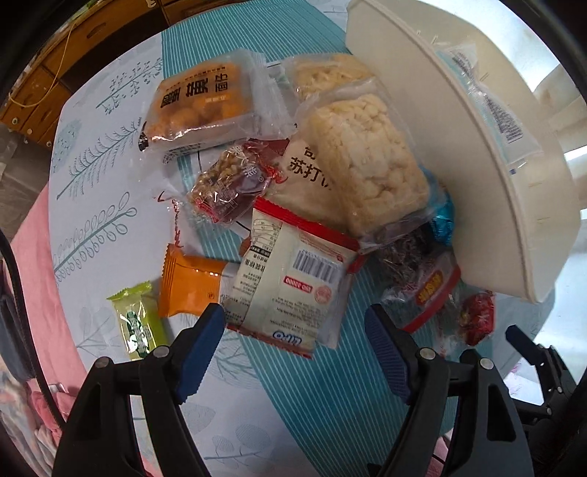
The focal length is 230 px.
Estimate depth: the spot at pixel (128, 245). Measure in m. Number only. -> 0.156
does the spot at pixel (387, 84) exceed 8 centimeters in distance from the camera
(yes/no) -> Yes.
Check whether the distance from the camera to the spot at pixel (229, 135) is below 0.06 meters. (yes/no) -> No.
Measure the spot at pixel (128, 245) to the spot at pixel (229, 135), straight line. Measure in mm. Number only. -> 124
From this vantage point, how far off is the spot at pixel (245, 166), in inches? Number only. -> 5.3
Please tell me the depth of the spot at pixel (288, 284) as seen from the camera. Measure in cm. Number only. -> 12.4
